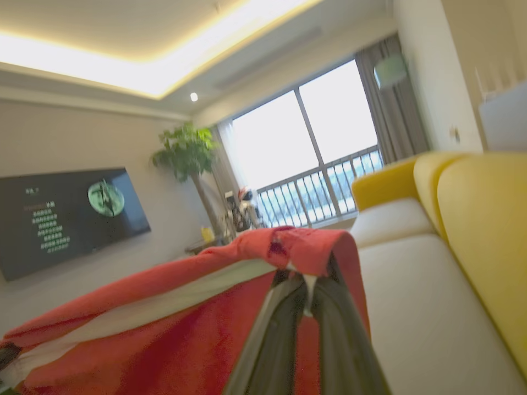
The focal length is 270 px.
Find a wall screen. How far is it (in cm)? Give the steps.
Pixel: (51, 213)
Edge pixels: (45, 174), (74, 258)
Size in pixels = √((74 − 45)² + (258 − 174)²) = 89 px
Actual size ≈ 65.3 cm
Distance = focal length × actual size ÷ size in pixels = 270 × 65.3 ÷ 89 = 198.1 cm
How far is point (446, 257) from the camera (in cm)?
104.1
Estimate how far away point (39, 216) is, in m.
1.816
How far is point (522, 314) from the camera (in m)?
0.465
